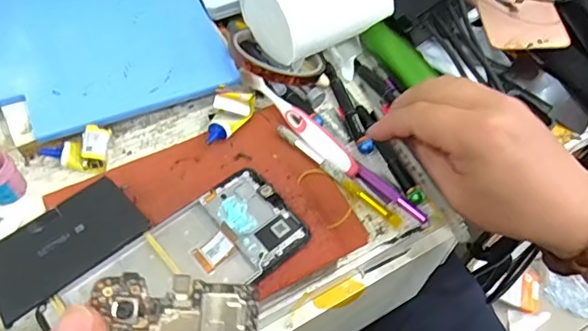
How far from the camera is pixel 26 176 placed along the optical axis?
38.3 centimetres

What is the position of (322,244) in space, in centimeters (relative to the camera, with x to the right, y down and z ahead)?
(1.9, 5.3, 32.6)

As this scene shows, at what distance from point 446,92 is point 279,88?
0.506ft

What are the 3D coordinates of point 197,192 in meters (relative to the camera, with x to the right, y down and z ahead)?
(-0.069, 0.019, 0.348)

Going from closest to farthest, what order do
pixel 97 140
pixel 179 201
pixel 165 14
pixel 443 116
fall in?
pixel 443 116, pixel 179 201, pixel 97 140, pixel 165 14

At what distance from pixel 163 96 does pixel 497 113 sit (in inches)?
10.34

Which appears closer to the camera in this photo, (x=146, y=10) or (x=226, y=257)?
(x=226, y=257)

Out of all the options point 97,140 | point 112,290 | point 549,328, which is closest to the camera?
point 112,290

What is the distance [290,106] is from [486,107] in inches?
6.62

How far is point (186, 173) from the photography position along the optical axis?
0.386m

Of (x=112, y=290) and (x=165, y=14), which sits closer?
(x=112, y=290)

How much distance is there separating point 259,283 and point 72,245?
12.5cm

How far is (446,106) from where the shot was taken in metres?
0.309

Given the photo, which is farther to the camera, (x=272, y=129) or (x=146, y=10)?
(x=146, y=10)

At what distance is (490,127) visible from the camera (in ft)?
0.948

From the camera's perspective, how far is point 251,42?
0.459 m

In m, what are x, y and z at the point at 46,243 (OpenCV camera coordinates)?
(-0.162, 0.051, 0.318)

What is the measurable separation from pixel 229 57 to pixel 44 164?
0.176 m

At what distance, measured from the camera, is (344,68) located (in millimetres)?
456

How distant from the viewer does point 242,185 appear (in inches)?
13.62

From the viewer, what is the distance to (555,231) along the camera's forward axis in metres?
0.296

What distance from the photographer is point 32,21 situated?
445 mm

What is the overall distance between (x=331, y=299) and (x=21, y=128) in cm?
27.8
